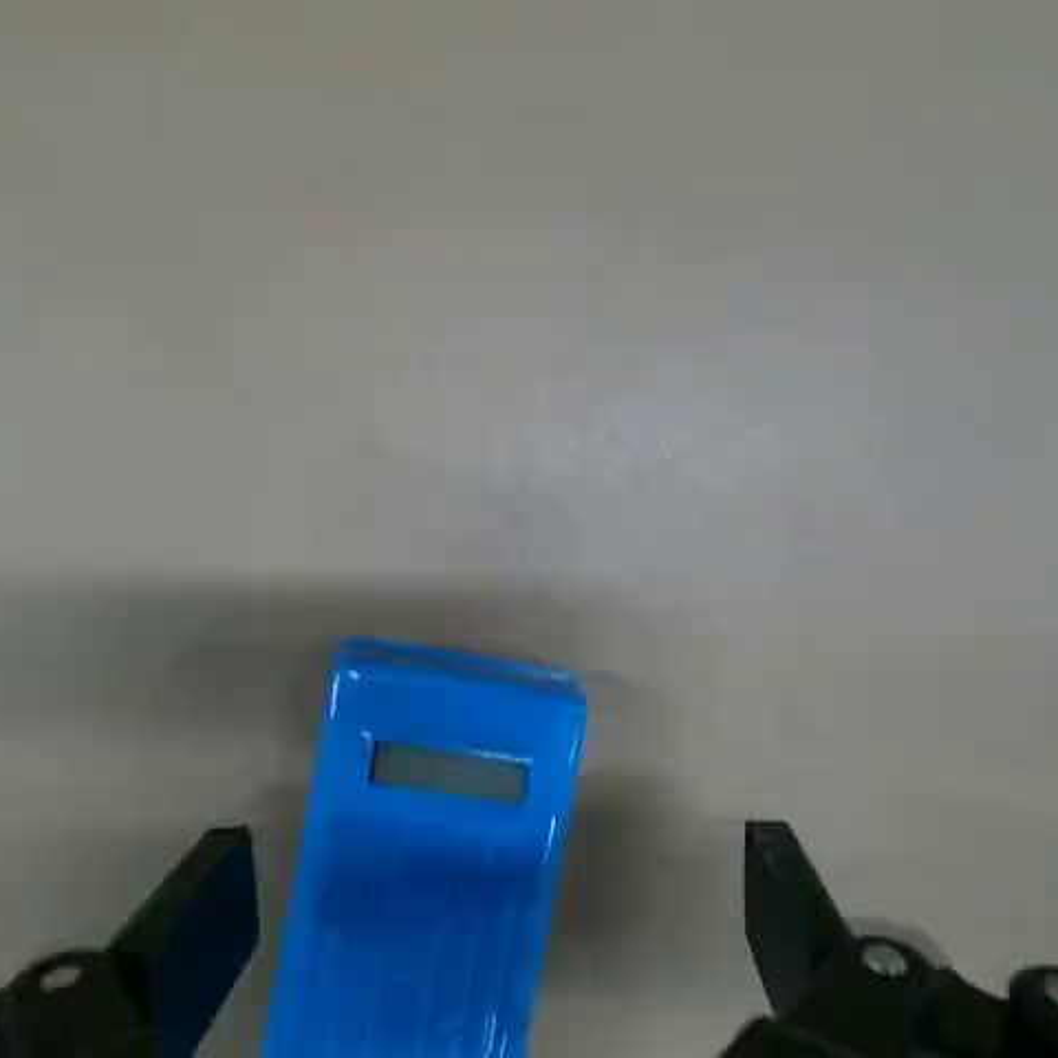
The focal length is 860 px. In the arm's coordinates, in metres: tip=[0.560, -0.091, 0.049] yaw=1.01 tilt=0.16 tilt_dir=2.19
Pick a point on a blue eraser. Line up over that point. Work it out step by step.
Blue eraser: pixel (426, 860)
Spot straight below the gripper: (507, 810)
Offset right in the picture ≈ -0.017 m
Offset up in the picture ≈ -0.009 m
Picture right, in the arm's axes = (cos(yaw), sin(yaw)) = (cos(1.01), sin(1.01)) = (0.532, 0.847)
Picture up, in the arm's axes = (-sin(yaw), cos(yaw)) = (-0.847, 0.532)
Move = offset right · picture right + offset up · picture up = -0.017 · (0.532, 0.847) + (-0.009) · (-0.847, 0.532) = (-0.001, -0.019) m
New position = tip + move = (0.560, -0.091) + (-0.001, -0.019) = (0.559, -0.110) m
Distance to move = √((-0.001)² + (-0.019)²) = 0.019 m
Lined up before the move (within 0.02 m)? 0.019 < 0.02, so yes
